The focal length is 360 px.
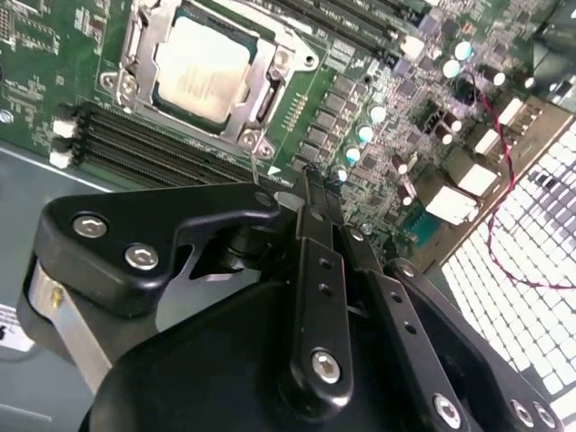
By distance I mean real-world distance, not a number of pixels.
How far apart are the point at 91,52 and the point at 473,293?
23.2 centimetres

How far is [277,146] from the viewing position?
0.211 metres

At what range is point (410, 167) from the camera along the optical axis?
21.1 centimetres

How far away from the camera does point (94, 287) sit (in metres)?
0.067

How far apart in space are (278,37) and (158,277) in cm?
14.9

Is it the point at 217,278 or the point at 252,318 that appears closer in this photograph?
the point at 252,318

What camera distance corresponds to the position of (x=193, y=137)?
8.23 inches

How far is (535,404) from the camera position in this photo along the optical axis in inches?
3.18

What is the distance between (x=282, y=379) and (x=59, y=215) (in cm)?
5.3

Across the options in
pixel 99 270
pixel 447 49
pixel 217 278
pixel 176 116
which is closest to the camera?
pixel 99 270

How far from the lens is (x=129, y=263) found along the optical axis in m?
0.068

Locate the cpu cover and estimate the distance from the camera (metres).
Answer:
[142, 44], 0.178 metres

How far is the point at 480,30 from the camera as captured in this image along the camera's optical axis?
0.573 ft

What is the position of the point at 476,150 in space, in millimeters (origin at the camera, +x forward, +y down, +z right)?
(191, -35, 101)

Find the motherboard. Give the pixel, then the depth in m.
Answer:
(380,53), 0.178 m

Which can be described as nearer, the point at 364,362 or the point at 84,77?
the point at 364,362

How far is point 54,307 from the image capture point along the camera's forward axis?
72 mm

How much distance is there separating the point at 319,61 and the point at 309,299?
0.146 m

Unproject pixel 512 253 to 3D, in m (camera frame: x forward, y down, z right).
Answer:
(0.165, 0.017, 0.104)
